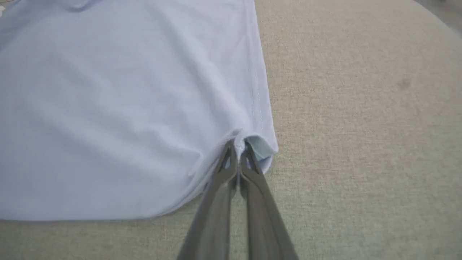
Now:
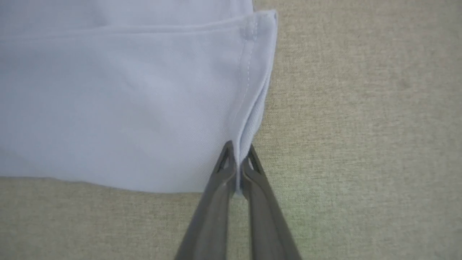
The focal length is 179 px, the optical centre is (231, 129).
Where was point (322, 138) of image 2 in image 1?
[302, 92]
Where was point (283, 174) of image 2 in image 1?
[278, 110]
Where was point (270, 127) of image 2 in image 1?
[268, 85]
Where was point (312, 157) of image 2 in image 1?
[296, 102]
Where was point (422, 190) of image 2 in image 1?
[378, 126]
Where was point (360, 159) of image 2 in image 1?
[329, 104]
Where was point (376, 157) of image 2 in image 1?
[340, 104]
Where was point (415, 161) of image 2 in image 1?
[368, 108]
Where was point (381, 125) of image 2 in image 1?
[340, 88]
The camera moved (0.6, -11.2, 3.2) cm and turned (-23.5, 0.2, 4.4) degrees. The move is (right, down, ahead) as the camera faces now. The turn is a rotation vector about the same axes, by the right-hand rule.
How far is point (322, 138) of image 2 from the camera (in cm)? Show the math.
Match in image 1: (302, 92)
Lens distortion: small
Without the rotation = (302, 92) rotated by (23.5, -0.2, -4.4) degrees = (309, -4)
Parallax in y = -4 - 138 = -142 px
Pixels from centre = -4 - 129 = -133 px
Depth = (focal length * move down - pixels from centre * move ahead) / parallax = (179 * (-11.2) - (-133) * 3.2) / (-142) = (-2004.8 - (-425.6)) / (-142) = -1579.2 / (-142) = 11.1 cm
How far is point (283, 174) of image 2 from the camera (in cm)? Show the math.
Match in image 1: (278, 110)
Lens distortion: small
Without the rotation = (278, 110) rotated by (23.5, -0.2, -4.4) degrees = (279, 23)
Parallax in y = 23 - 174 = -151 px
Pixels from centre = 23 - 129 = -106 px
Depth = (focal length * move down - pixels from centre * move ahead) / parallax = (179 * (-11.2) - (-106) * 3.2) / (-151) = (-2004.8 - (-339.2)) / (-151) = -1665.6 / (-151) = 11.0 cm
